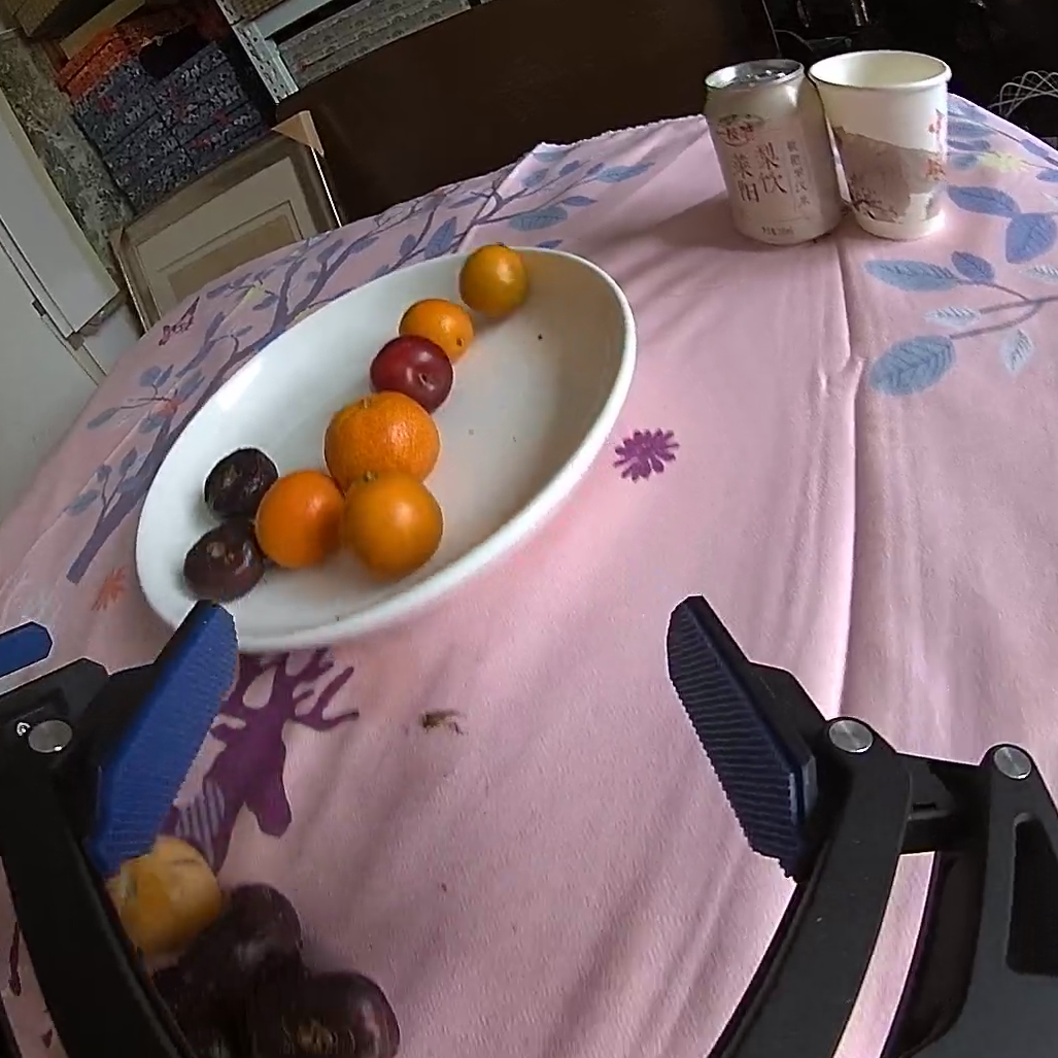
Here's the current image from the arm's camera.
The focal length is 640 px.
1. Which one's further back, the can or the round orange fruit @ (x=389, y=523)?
can
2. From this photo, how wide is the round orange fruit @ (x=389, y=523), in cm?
3.4
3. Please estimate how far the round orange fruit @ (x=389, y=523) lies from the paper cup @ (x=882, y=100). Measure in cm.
27.4
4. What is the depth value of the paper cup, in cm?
20.2
